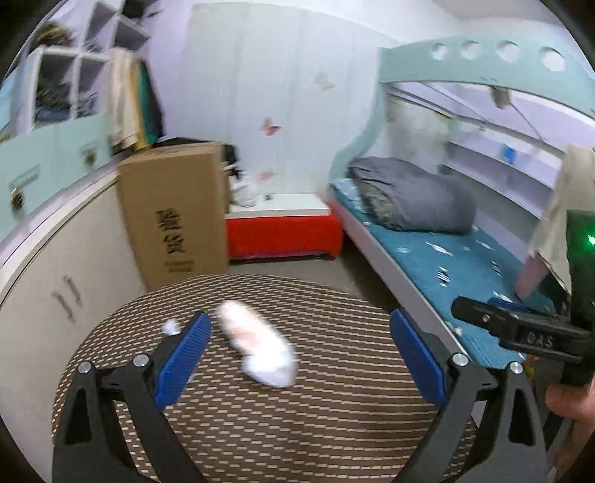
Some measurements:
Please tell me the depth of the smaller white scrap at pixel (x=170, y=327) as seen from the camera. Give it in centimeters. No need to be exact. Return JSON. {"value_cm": 27}
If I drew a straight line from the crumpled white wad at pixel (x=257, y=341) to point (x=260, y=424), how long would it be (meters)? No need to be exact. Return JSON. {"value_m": 0.10}
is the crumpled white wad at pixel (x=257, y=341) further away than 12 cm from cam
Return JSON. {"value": true}
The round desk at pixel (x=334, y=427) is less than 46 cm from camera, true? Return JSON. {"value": true}
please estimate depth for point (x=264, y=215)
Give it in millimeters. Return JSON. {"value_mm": 1383}
